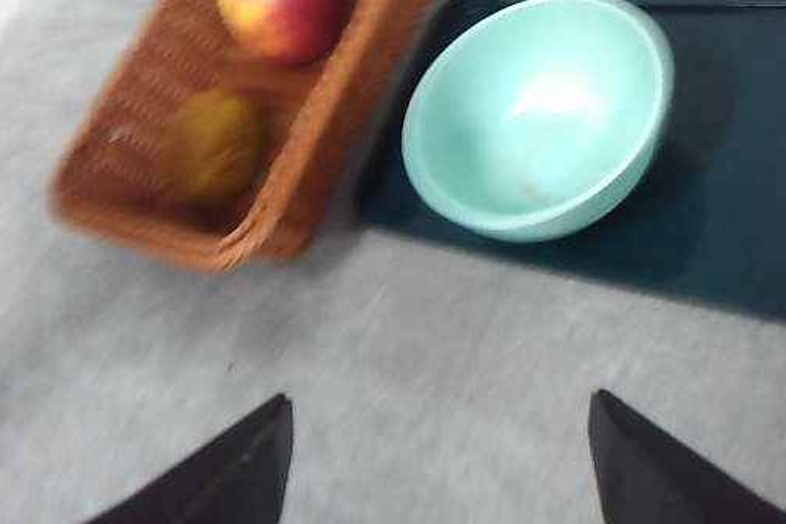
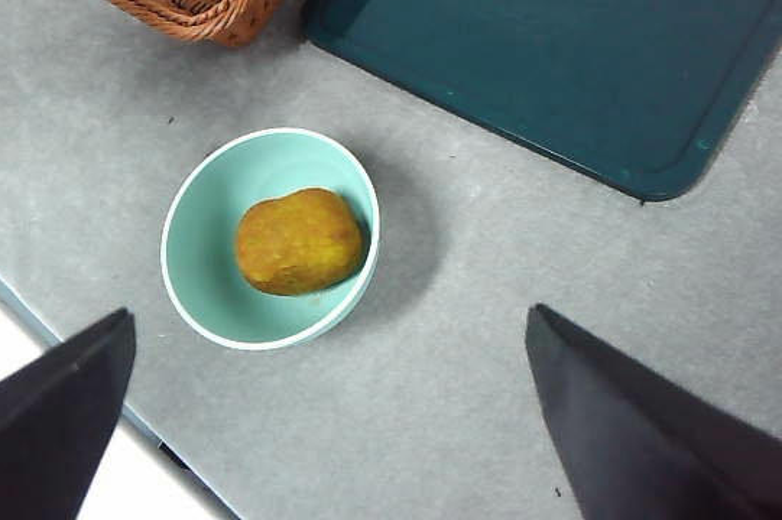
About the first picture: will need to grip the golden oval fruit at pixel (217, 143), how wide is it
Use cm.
6.5 centimeters
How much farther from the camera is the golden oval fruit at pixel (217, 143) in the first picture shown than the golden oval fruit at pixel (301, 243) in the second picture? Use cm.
8.8 centimeters
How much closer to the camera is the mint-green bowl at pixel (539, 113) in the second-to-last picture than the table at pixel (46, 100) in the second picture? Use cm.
11.8 centimeters
